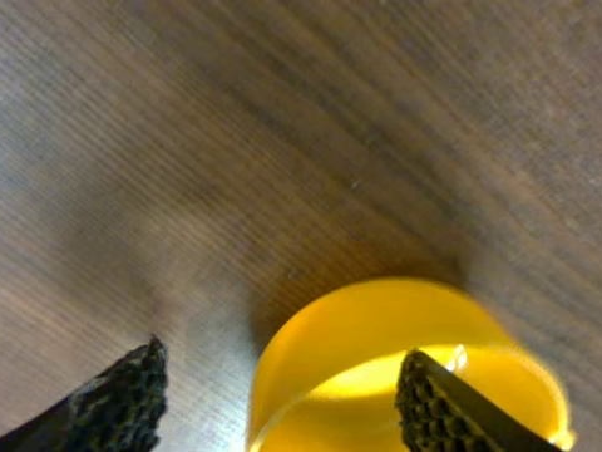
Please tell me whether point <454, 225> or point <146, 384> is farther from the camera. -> Point <454, 225>.
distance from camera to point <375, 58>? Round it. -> 9 cm.
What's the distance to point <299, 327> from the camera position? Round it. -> 10 cm.
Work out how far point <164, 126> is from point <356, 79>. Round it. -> 4 cm.
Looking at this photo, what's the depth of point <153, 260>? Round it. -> 10 cm.
